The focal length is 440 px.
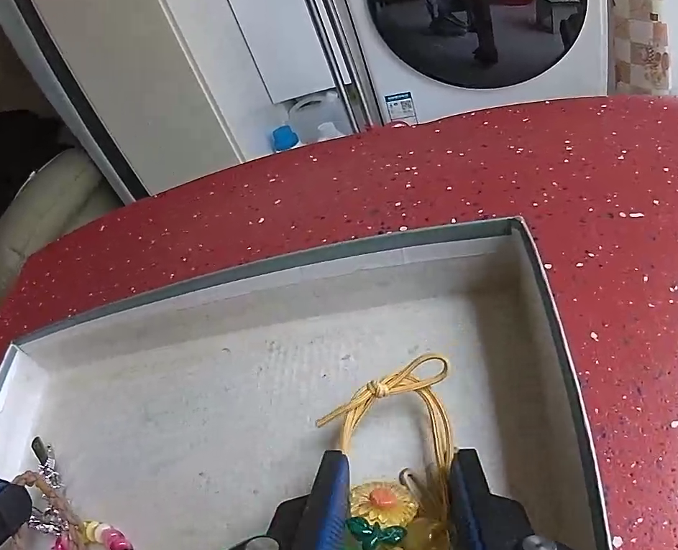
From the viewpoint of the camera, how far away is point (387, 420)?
0.476 feet

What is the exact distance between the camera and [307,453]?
146mm

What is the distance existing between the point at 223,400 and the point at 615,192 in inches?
8.26

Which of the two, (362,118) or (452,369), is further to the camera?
(362,118)

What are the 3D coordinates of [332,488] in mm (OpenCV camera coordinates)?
(-2, 49, 93)

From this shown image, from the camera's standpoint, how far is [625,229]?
6.76 inches

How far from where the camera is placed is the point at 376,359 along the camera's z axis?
0.16m

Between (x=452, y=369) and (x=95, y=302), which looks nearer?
(x=452, y=369)

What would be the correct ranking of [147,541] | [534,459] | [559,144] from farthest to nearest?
[559,144] → [147,541] → [534,459]

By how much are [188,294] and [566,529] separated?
168mm

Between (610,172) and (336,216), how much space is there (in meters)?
0.15

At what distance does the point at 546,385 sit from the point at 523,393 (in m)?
0.01

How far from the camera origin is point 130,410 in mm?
190

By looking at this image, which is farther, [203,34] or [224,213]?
[203,34]

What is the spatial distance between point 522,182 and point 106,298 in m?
0.27

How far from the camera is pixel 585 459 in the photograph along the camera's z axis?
0.286ft

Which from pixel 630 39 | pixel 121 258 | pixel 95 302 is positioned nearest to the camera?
pixel 95 302

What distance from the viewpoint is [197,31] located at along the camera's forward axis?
30.12 inches

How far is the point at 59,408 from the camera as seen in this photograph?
0.21 meters

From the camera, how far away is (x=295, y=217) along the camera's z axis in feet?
0.82

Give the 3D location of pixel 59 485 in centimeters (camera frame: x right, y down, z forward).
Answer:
(-14.4, 9.5, 17.0)

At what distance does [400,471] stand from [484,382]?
0.04 m

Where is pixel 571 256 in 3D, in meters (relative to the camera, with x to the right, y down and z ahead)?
(0.098, -0.011, 0.171)
